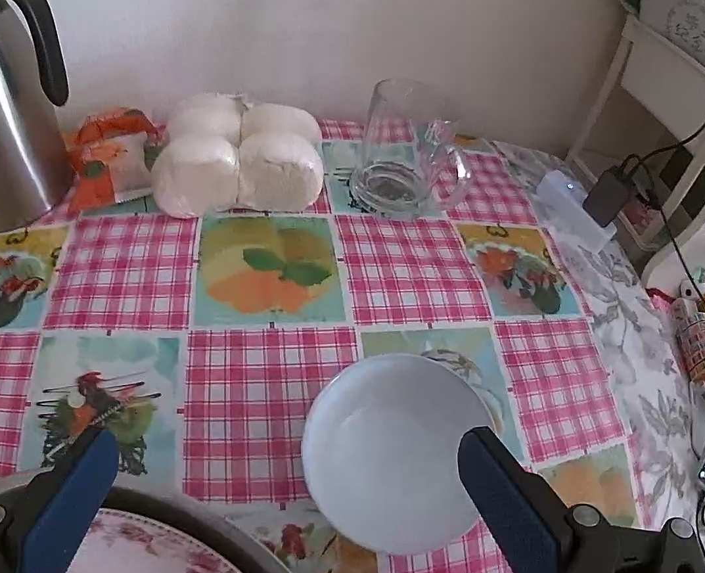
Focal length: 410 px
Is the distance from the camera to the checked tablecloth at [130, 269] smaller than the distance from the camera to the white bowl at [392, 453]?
no
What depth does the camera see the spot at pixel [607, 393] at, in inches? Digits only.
12.5
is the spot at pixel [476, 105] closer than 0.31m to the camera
no
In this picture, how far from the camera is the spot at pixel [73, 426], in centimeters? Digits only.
20.8
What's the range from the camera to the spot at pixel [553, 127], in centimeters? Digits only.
58.1
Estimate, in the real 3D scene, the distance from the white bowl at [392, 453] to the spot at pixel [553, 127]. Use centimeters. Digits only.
60.0
